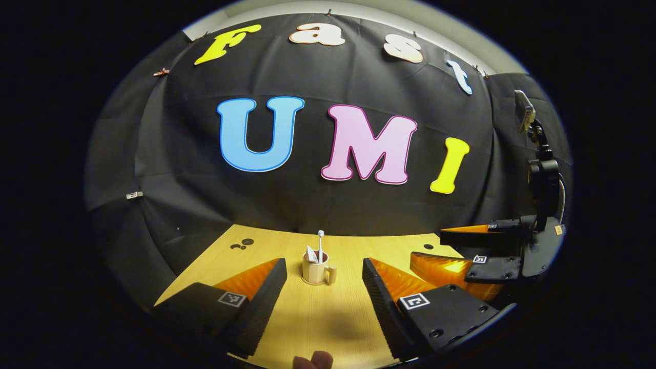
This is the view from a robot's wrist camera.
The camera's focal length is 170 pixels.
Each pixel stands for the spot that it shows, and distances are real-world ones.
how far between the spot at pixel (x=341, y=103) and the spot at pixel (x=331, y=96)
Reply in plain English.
The segment joining the spot at pixel (x=341, y=103) and the spot at pixel (x=331, y=96) has a length of 1.9in.

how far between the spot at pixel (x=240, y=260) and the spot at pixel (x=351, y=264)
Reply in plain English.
The segment joining the spot at pixel (x=240, y=260) and the spot at pixel (x=351, y=264) has a length of 16.6in.

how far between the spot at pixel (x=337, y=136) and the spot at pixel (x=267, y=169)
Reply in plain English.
The segment joining the spot at pixel (x=337, y=136) and the spot at pixel (x=267, y=169) has a length of 11.4in.

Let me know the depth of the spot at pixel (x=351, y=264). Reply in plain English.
The camera sees the spot at pixel (x=351, y=264) at a depth of 22.4in.

